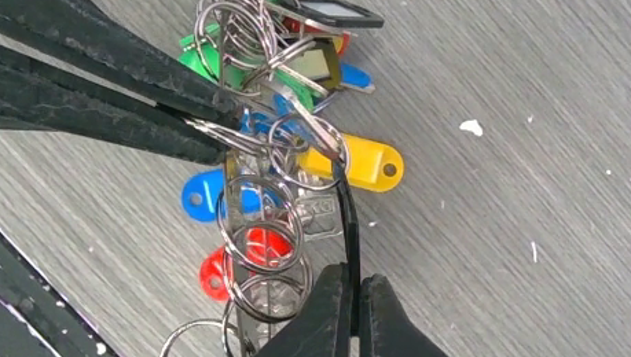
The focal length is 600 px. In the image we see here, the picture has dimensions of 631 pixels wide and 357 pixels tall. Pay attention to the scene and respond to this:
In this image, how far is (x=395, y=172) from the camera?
0.854ft

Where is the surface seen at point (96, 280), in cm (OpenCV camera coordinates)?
(-9.8, 4.7, 27.7)

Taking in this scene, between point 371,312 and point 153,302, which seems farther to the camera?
point 153,302

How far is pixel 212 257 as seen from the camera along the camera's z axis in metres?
0.270

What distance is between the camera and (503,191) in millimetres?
268

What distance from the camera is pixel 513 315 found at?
0.882ft

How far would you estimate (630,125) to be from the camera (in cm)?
26.5

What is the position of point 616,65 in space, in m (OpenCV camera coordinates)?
(0.139, -0.052, 0.265)

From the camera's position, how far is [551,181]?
26.7 centimetres

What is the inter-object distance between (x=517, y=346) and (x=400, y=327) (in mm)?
193

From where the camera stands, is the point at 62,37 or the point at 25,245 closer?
the point at 62,37

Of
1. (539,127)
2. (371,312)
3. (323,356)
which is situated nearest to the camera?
(323,356)

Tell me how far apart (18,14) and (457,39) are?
21.2cm

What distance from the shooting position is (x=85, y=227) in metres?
0.276

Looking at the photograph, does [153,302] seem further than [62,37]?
Yes

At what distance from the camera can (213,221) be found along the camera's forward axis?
274 millimetres

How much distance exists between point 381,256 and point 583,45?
0.439 feet

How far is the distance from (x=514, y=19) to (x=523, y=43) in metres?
0.011

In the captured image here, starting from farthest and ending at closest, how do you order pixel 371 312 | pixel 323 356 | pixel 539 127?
1. pixel 539 127
2. pixel 371 312
3. pixel 323 356

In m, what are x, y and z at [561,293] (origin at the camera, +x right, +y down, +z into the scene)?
(0.116, 0.054, 0.268)

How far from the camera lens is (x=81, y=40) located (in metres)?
0.096

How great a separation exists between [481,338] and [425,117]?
0.107 metres

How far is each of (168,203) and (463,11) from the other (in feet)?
0.522
